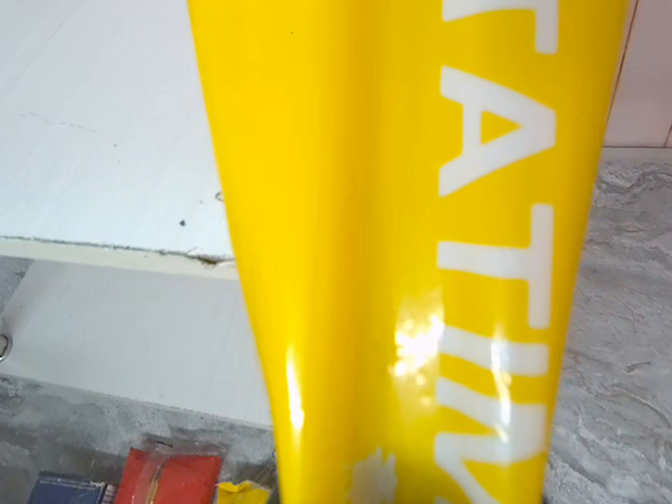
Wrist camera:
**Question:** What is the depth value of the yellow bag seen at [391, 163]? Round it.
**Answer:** Estimated at 6 cm.

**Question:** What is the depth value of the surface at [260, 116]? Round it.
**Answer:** Estimated at 6 cm.

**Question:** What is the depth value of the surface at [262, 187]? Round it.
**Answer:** Estimated at 6 cm.

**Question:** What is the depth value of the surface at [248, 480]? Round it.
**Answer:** Estimated at 50 cm.

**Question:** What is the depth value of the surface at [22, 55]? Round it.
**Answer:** Estimated at 27 cm.

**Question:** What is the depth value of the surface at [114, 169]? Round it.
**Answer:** Estimated at 22 cm.

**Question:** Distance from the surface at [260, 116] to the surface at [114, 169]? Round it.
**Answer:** It's about 18 cm.

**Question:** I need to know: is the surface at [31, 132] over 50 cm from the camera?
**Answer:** No

